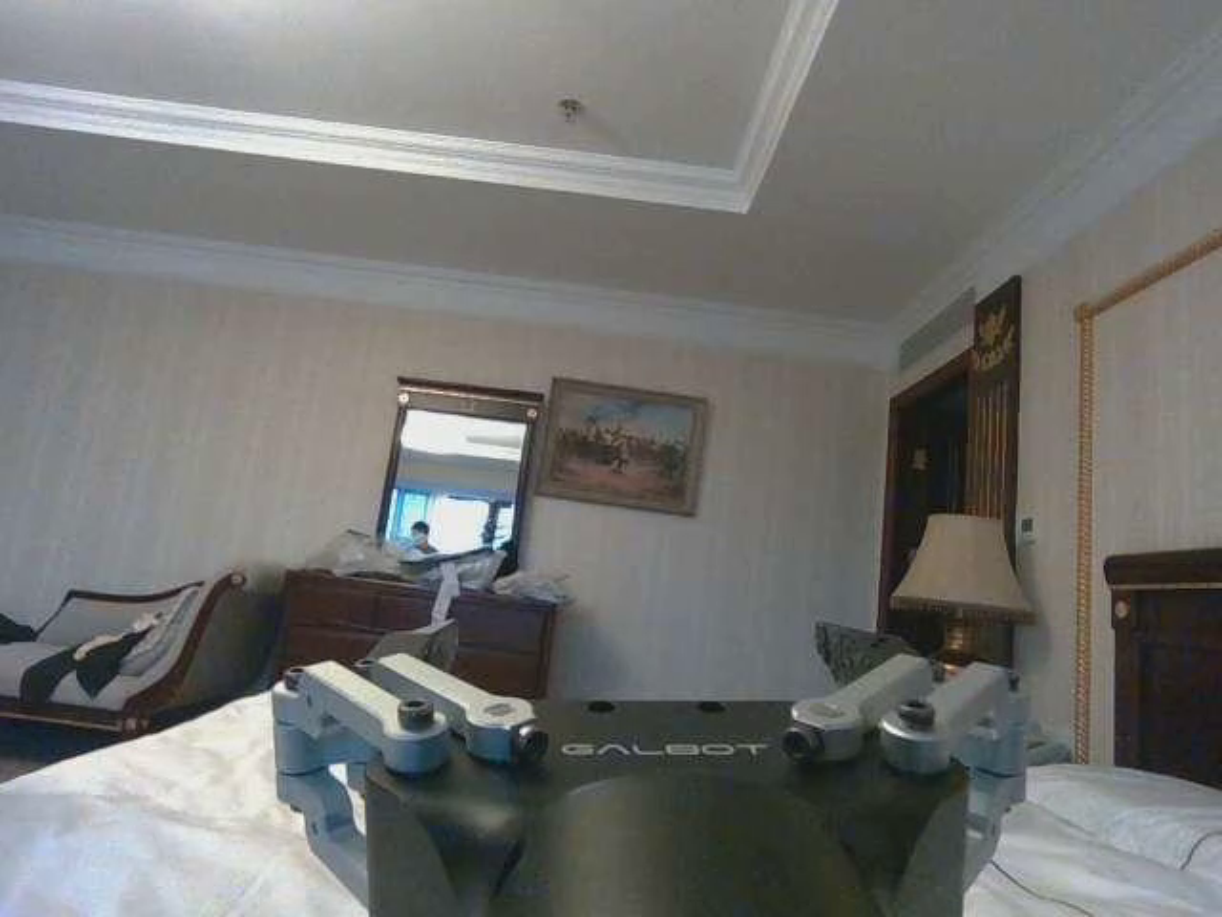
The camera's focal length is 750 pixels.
**Question:** Does the width of the painting exceed 0.3 metres?
**Answer:** Yep

**Question:** How far from the camera would you say the painting is, in m? Leave out the unit.
**Answer:** 3.83

